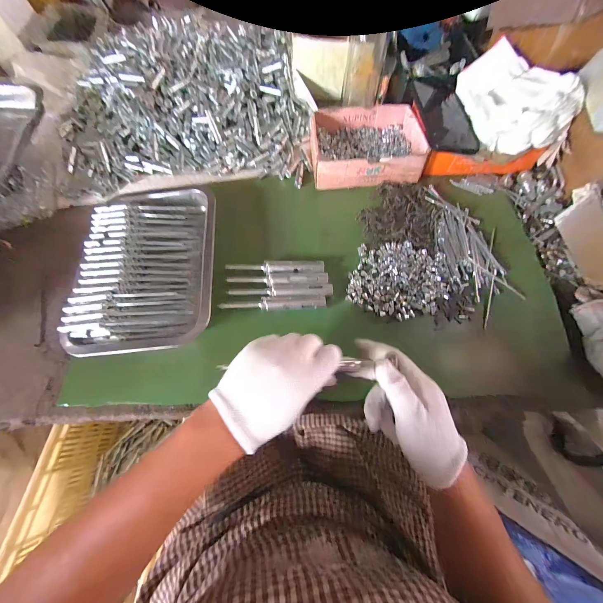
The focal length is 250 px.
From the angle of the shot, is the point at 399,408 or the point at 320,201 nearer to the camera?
the point at 399,408

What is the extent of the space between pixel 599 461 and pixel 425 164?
51.0cm

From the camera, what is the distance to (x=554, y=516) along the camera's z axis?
0.358 m

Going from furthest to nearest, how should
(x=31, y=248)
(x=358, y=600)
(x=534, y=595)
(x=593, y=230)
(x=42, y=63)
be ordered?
1. (x=42, y=63)
2. (x=31, y=248)
3. (x=593, y=230)
4. (x=534, y=595)
5. (x=358, y=600)

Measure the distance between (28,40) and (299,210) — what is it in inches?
28.29

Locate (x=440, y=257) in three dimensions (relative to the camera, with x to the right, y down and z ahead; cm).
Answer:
(20.5, -6.5, 37.5)

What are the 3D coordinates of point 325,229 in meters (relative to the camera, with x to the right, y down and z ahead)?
(0.039, -0.117, 0.414)

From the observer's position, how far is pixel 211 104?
461mm

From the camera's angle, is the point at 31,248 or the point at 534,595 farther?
the point at 31,248

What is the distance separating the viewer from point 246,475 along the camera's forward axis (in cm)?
38.7

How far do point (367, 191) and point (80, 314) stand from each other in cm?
44.7

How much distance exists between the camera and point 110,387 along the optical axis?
321mm

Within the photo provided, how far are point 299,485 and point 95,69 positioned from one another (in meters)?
0.845

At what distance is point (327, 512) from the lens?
31.9cm

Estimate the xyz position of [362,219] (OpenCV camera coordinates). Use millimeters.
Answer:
(98, -131, 406)

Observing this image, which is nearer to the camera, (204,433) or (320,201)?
(204,433)

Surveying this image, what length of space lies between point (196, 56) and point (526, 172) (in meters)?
0.661

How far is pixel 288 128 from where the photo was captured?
47.3 cm

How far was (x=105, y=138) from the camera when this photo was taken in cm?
45.2

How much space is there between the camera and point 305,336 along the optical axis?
0.262m

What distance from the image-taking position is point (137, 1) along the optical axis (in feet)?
2.207

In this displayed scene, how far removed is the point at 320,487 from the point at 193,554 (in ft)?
0.569

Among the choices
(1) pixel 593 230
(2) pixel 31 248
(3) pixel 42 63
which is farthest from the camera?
(3) pixel 42 63
